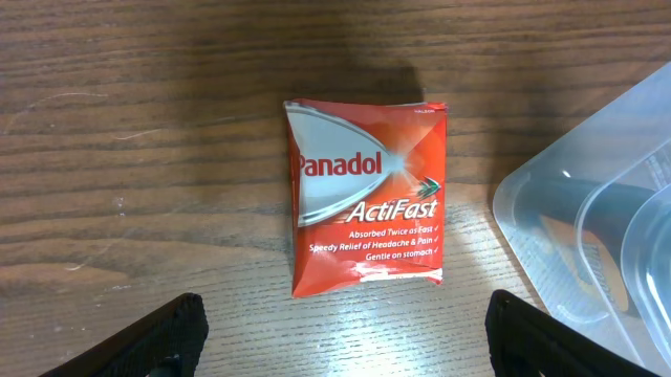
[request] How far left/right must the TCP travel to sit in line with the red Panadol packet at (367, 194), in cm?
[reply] Right by 1.3 centimetres.
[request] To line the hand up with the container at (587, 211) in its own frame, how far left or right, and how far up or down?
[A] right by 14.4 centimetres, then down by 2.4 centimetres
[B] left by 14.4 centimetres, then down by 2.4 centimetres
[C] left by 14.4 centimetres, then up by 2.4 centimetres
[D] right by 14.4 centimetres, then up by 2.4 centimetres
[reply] A
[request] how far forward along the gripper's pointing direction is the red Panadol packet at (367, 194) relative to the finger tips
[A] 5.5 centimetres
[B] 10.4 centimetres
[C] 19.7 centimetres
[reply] A
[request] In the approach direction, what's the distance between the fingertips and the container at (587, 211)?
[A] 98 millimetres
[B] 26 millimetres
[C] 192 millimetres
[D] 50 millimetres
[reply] A
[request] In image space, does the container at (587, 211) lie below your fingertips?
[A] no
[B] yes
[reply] A
